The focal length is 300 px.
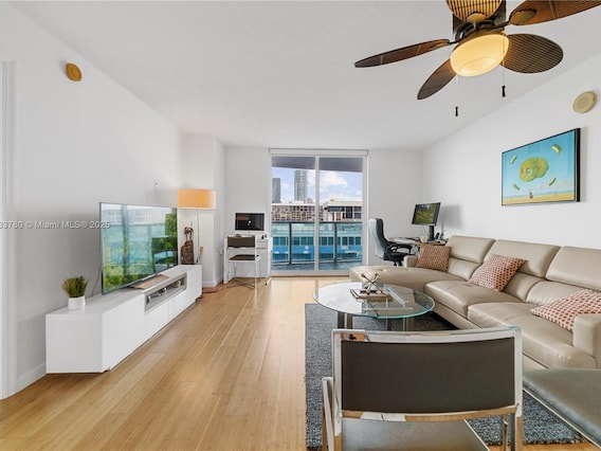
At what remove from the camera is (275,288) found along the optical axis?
16.4 ft

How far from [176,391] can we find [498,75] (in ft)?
12.3

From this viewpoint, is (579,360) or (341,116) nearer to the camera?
(579,360)

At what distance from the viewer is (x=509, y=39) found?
157 centimetres

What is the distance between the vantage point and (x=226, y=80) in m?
2.98

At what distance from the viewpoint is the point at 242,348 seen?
8.85ft

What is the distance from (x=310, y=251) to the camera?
6192 mm

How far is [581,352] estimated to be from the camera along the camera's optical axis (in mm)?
1630

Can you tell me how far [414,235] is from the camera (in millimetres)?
5994

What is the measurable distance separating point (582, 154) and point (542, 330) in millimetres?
1720

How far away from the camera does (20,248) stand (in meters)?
2.11

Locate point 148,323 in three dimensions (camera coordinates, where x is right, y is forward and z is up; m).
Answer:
(-1.42, 2.89, -0.92)

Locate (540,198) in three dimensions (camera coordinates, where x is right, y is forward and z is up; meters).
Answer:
(2.44, 2.97, 0.27)

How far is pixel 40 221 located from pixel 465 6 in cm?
292

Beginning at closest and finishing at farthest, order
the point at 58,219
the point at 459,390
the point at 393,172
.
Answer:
the point at 459,390 < the point at 58,219 < the point at 393,172

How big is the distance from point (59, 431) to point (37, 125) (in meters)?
1.97

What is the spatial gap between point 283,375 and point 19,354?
1.75 meters

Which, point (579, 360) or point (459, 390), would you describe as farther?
point (579, 360)

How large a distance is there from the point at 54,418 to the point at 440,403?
2152 mm

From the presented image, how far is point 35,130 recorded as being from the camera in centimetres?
219

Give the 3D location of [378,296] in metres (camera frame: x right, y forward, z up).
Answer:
(0.66, 2.51, -0.60)

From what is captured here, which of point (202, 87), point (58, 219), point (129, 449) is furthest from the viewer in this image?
point (202, 87)
